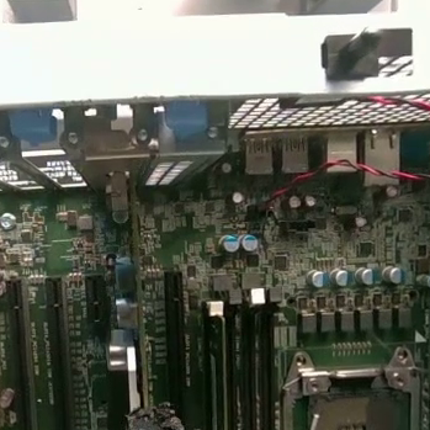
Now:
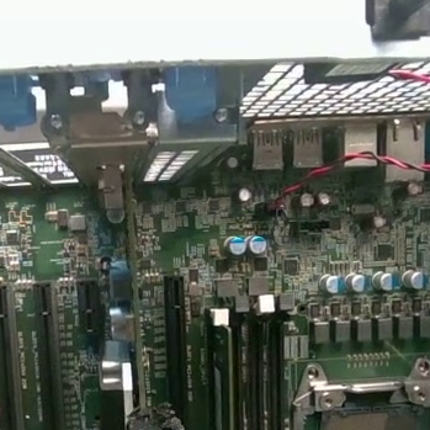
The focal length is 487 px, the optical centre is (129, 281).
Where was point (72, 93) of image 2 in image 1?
[86, 113]
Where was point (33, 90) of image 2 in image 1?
[54, 112]
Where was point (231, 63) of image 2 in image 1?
[215, 98]
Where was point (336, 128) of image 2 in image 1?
[321, 137]
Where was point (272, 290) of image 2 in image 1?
[264, 284]
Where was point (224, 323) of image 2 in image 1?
[219, 314]
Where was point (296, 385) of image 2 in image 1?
[285, 371]
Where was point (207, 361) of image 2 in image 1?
[204, 349]
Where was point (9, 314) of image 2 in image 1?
[23, 306]
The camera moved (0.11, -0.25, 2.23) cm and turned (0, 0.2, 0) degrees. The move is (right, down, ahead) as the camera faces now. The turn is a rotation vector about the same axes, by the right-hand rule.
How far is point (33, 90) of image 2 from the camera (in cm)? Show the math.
Same point in image 1: (54, 112)
Lens distortion: small
With the camera's turn undone = (54, 112) rotated by (0, -0.2, 0) degrees = (52, 112)
Disparity in y = 112 − 90 = 22 px
Pixels from centre = 112 − 281 = -169 px
Depth = (focal length × move down − pixels from centre × move ahead) / disparity = (487 × (-0.25) − (-169) × 2.23) / 22 = (-121.75 − (-376.87)) / 22 = 255.12 / 22 = 11.6 cm
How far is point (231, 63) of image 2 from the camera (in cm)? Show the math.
Same point in image 1: (215, 98)
Lens distortion: small
With the camera's turn undone = (215, 98) rotated by (0, -0.2, 0) degrees = (213, 98)
Disparity in y = 98 − 63 = 35 px
Pixels from centre = 98 − 281 = -183 px
Depth = (focal length × move down − pixels from centre × move ahead) / disparity = (487 × (-0.25) − (-183) × 2.23) / 35 = (-121.75 − (-408.09)) / 35 = 286.34 / 35 = 8.2 cm
